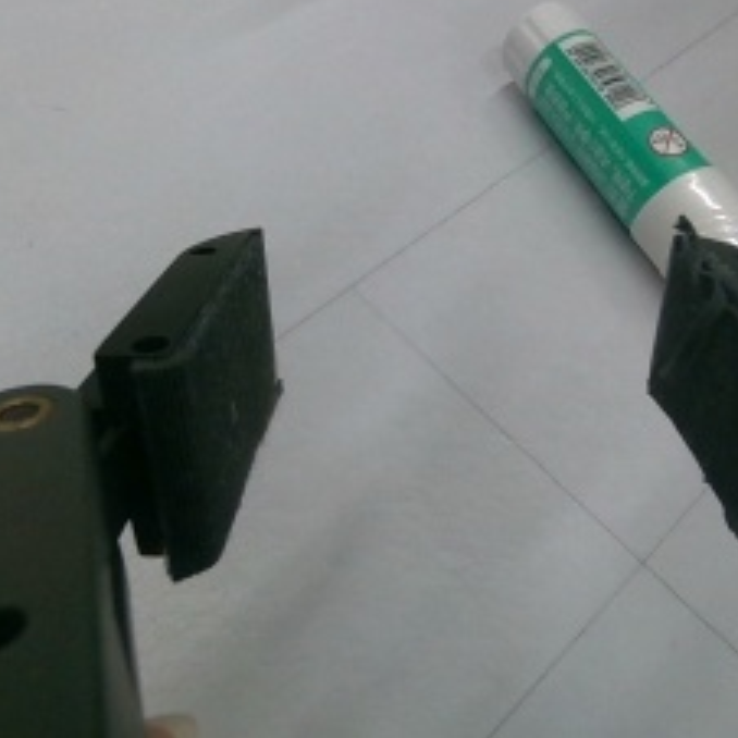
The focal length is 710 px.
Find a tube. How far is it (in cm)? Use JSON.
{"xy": [625, 135], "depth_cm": 17.7}
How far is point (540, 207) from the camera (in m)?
0.194
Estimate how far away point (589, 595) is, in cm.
14.3
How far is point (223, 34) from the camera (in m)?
0.224
